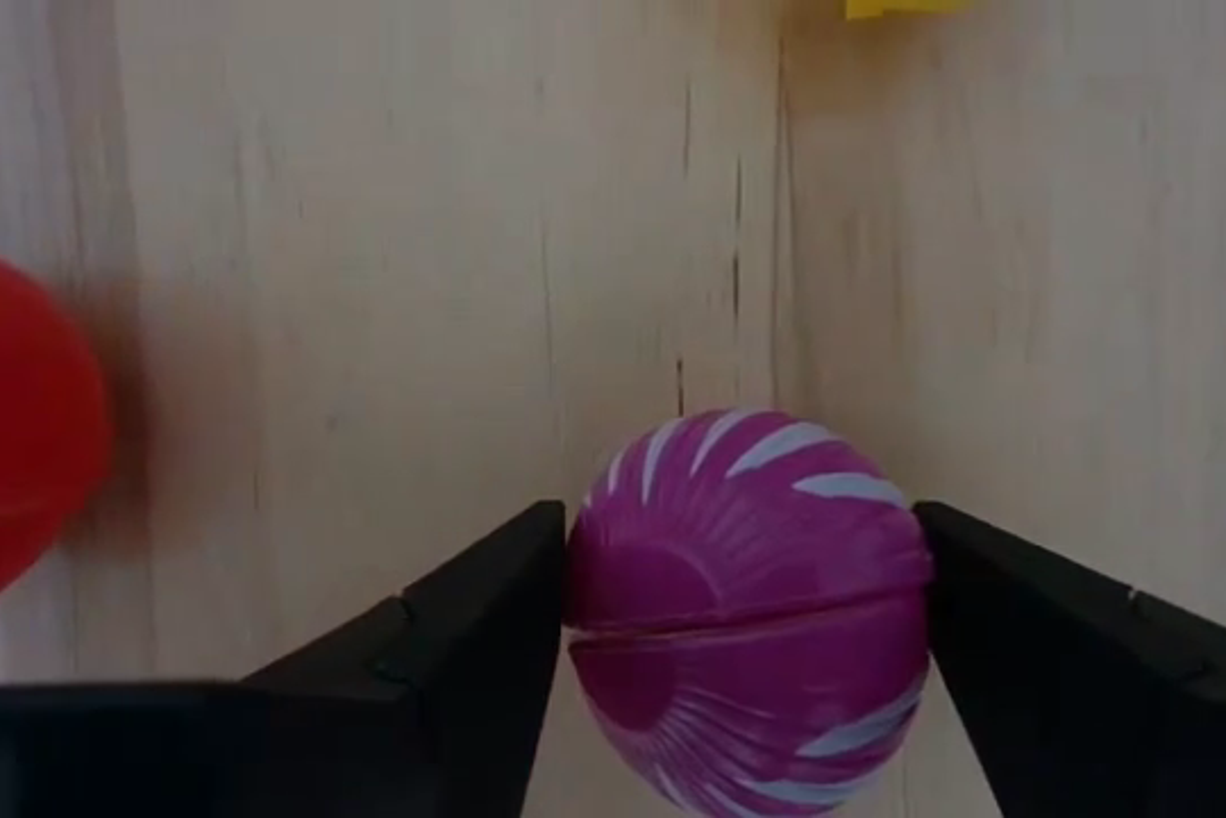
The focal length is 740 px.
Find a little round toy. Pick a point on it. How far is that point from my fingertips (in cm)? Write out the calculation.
Where the fingertips would meet: at (743, 545), depth ≈ 11.0 cm
Little round toy: at (752, 560), depth ≈ 8.4 cm
Ahead = object depth − fingertip depth = 8.4 − 11.0 = -2.6 cm
Right of the fingertips ≈ -0.1 cm
Down from the fingertips ≈ -0.3 cm
Straight-line distance = √(ahead² + right² + down²) = √((-2.6)² + (-0.1)² + (-0.3)²) = 2.6 cm
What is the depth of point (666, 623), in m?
0.086
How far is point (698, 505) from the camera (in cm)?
8.7
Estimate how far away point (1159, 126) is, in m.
0.129
